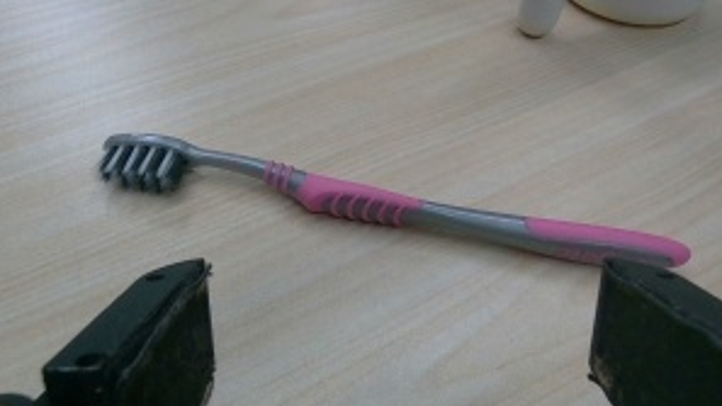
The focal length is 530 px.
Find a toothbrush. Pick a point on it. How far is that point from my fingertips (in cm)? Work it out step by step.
Where the fingertips would meet: pixel (407, 285), depth ≈ 11.4 cm
Toothbrush: pixel (144, 159), depth ≈ 17.3 cm
Forward = object depth - fingertip depth = 17.3 - 11.4 = 5.9 cm
Right of the fingertips ≈ -8.1 cm
Down from the fingertips ≈ -3.8 cm
Straight-line distance = sqrt(forward^2 + right^2 + down^2) = sqrt(5.9^2 + (-8.1)^2 + (-3.8)^2) = 10.7 cm
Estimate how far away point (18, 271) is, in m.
0.151
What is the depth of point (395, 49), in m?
0.224
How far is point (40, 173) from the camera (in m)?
0.174
